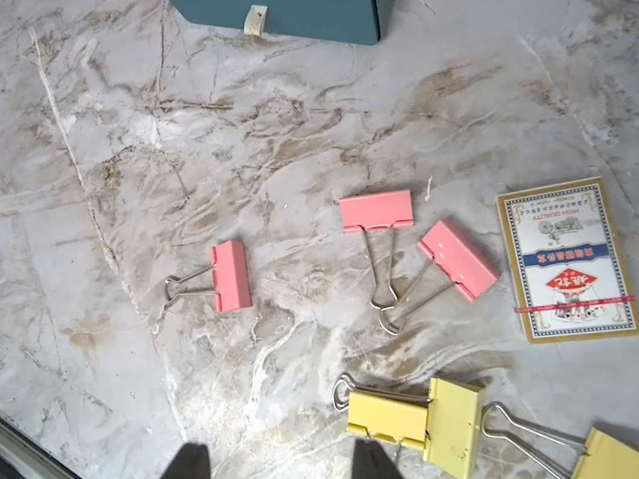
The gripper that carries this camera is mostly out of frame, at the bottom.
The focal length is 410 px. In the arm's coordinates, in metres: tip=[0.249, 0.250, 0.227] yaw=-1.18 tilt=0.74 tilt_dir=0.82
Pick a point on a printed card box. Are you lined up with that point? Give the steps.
Printed card box: pixel (568, 260)
Spot straight below the gripper: (390, 366)
Gap right in the picture ≈ 0.110 m
Gap up in the picture ≈ 0.064 m
Picture right, in the arm's axes = (cos(yaw), sin(yaw)) = (cos(-1.18), sin(-1.18)) = (0.381, -0.925)
Picture up, in the arm's axes = (-sin(yaw), cos(yaw)) = (0.925, 0.381)
Move = gap right · picture right + gap up · picture up = 0.110 · (0.381, -0.925) + 0.064 · (0.925, 0.381) = (0.101, -0.077) m
Goal = tip + move = (0.249, 0.250) + (0.101, -0.077) = (0.350, 0.173) m
Length of the move = √(0.101² + (-0.077)²) = 0.127 m
Lined up (within 0.02 m)? 0.127 ≥ 0.02, so no
